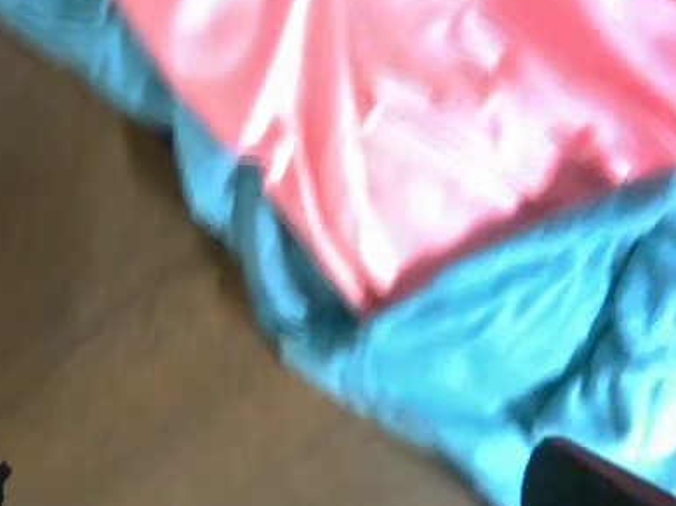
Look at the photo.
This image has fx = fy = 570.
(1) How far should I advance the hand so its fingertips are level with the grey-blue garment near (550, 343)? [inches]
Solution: 4.5
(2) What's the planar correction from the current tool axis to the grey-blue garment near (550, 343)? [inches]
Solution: 4.4 right; 2.0 down
